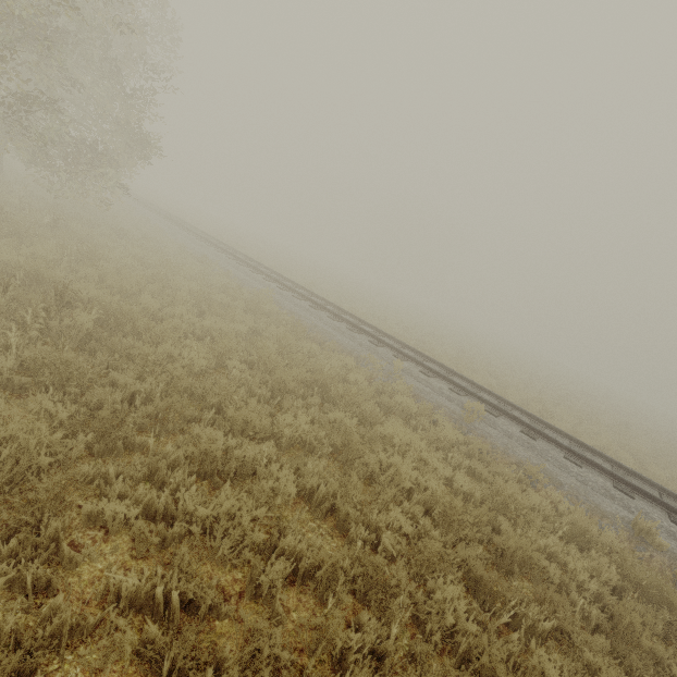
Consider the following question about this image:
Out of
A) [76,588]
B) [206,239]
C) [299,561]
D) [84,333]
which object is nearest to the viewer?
[76,588]

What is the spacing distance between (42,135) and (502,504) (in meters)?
14.4

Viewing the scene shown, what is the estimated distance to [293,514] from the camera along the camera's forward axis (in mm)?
4366

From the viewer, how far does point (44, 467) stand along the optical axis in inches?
121

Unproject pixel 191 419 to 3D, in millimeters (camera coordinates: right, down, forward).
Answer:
(-2205, 1209, 5205)

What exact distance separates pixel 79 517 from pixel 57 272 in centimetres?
600

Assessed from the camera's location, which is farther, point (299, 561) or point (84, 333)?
point (84, 333)

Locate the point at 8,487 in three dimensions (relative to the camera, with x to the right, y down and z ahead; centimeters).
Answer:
(-273, 123, 287)

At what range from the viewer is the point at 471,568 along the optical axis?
423 centimetres

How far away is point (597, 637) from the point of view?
12.7ft

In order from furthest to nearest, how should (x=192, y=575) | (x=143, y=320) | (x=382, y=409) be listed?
(x=382, y=409) > (x=143, y=320) > (x=192, y=575)

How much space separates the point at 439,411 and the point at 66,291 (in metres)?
8.09

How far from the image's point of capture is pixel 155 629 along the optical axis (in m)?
2.49

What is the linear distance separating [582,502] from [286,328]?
8.25 metres

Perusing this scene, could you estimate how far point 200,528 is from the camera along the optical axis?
3.59 m

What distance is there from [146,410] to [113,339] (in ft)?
6.46

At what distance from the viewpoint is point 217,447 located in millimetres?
4235

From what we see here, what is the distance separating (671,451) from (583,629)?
1850 cm

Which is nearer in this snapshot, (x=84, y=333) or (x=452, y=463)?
(x=84, y=333)

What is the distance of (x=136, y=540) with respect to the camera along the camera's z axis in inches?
122

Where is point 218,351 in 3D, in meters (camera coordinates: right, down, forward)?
(-2.47, 0.25, 7.15)

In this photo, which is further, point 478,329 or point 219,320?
point 478,329

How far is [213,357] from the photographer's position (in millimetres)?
6982
